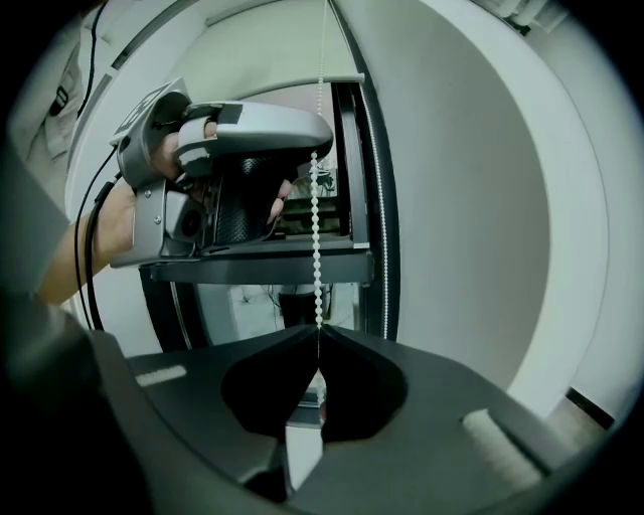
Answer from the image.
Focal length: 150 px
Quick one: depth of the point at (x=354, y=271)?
Around 31.1 cm.
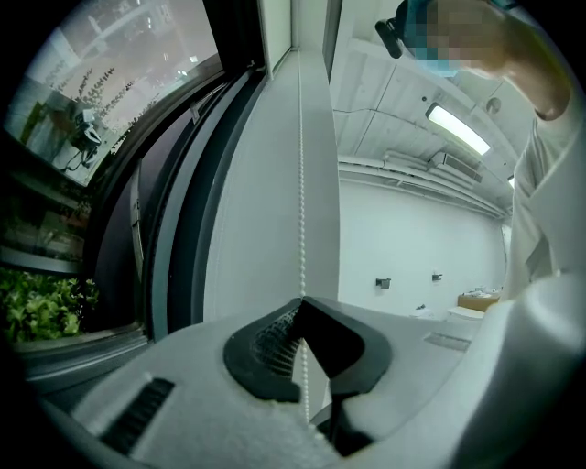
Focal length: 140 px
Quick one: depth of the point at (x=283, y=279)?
Around 20.9 cm.
